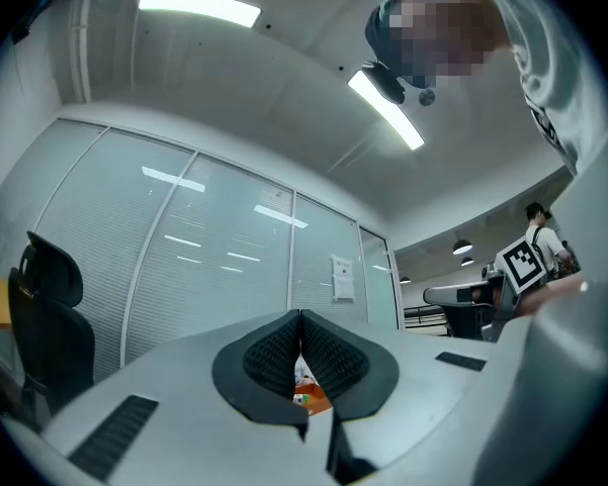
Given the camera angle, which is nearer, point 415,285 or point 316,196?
point 316,196

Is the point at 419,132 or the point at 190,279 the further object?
the point at 419,132

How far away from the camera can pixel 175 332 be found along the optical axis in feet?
2.421

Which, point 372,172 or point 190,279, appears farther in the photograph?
point 372,172

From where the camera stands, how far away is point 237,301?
1051 millimetres

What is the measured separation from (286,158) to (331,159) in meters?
1.127

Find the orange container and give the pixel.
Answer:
(316,401)

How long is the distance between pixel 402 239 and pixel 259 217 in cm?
276.4

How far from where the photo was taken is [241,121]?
5.648ft

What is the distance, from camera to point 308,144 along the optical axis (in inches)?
95.51

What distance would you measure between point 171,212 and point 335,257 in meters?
1.709

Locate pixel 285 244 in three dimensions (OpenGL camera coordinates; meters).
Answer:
(-0.177, -0.010, -1.476)

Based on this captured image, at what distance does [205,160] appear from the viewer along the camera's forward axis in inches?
49.74

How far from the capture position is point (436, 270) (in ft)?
14.446

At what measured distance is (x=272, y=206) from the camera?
5.056ft

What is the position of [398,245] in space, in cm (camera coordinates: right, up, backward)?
(189.9, -5.2, -282.3)

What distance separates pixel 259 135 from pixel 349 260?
6.964ft

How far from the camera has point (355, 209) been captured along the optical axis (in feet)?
8.279
